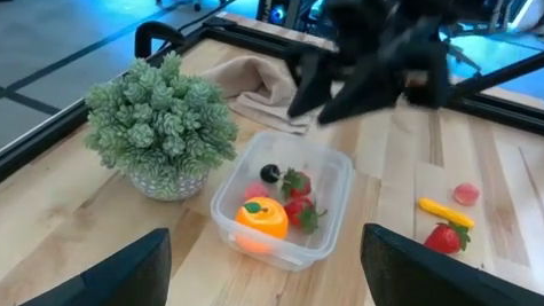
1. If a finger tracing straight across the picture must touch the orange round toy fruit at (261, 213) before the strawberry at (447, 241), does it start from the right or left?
left
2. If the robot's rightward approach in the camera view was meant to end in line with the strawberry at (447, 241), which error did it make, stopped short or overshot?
stopped short
